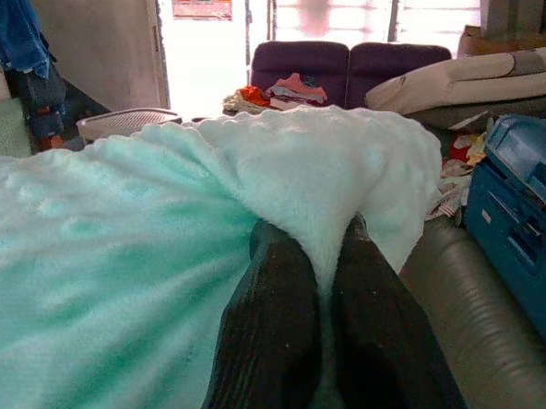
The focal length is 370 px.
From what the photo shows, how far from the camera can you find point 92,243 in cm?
10.4

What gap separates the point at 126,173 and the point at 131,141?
0.019 m

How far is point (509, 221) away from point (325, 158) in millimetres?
834

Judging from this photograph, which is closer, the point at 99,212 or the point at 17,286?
the point at 17,286

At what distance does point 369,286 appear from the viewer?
6.5 cm

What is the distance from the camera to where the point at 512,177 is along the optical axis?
31.23 inches

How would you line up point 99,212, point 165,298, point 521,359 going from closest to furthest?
point 165,298 → point 99,212 → point 521,359

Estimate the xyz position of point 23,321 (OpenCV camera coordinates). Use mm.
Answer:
(-57, 27, 89)

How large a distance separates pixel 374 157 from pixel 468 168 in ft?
4.123

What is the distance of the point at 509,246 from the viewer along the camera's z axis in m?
0.768

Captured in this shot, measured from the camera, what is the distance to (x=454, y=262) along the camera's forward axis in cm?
94.2

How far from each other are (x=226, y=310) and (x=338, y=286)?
20mm

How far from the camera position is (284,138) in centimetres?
10.9

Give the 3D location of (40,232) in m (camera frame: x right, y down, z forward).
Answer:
(-0.070, 0.008, 0.115)

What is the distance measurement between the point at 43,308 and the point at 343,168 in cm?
7.9

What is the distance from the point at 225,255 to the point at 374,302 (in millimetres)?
47

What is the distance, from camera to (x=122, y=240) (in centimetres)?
10.3

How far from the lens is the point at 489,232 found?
0.864 meters

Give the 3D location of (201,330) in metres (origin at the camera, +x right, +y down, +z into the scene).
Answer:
(-0.016, 0.028, 0.087)

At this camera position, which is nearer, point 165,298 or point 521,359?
point 165,298

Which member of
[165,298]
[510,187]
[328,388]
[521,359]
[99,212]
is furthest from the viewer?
[510,187]

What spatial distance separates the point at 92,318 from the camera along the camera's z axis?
0.285 ft

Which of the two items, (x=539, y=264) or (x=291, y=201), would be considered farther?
(x=539, y=264)
